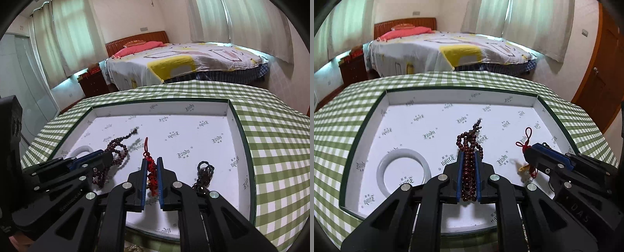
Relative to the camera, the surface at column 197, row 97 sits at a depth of 19.9 centimeters.
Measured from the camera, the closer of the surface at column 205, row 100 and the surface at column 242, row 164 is the surface at column 242, row 164.
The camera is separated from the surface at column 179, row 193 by 7.0 centimeters.
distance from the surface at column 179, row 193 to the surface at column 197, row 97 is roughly 17.8 centimeters
